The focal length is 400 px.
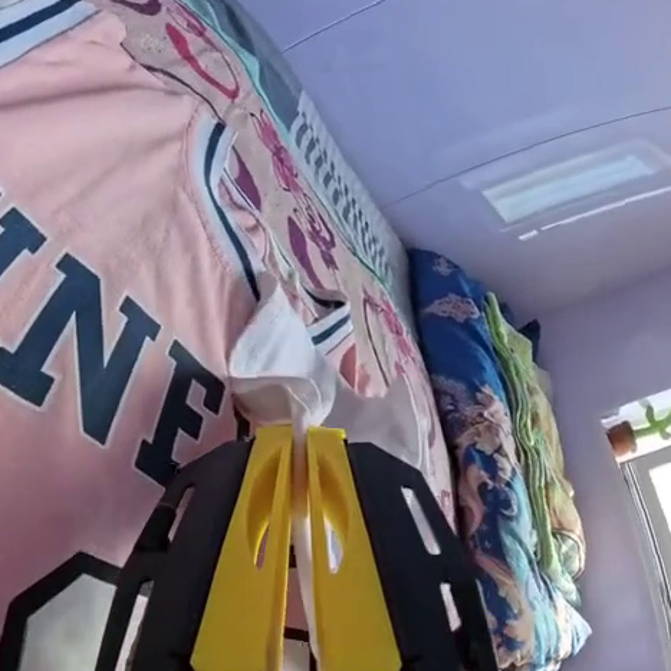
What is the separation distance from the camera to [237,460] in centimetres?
10.1

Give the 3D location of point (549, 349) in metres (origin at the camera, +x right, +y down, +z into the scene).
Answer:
(0.906, 0.027, 1.597)

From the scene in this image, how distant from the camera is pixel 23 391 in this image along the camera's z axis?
102 mm

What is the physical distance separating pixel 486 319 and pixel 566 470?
62.7 cm

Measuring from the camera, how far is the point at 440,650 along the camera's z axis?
53mm

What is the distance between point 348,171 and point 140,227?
1085 millimetres

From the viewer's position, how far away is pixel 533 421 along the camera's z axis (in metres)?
0.962

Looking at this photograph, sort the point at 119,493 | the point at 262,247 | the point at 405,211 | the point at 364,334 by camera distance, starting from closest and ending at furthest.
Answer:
1. the point at 119,493
2. the point at 262,247
3. the point at 364,334
4. the point at 405,211

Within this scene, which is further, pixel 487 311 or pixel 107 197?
pixel 487 311

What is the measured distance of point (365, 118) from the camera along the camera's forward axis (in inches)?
46.63

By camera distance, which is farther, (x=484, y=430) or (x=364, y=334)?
(x=484, y=430)

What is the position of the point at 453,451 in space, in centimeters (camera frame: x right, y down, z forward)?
(24.2, 22.7, 77.6)

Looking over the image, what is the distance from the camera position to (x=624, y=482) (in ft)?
3.685

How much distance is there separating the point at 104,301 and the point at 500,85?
1377 millimetres

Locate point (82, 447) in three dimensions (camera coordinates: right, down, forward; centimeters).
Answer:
(-8.3, 3.3, 11.3)

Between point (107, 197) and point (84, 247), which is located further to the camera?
point (107, 197)

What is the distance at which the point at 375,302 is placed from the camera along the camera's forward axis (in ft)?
2.313

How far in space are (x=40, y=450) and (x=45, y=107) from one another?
17.2 centimetres

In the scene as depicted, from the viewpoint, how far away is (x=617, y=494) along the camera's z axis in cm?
110.5

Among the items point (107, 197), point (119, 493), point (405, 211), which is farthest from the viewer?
point (405, 211)

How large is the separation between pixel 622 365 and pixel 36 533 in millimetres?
1807

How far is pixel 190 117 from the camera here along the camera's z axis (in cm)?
29.7
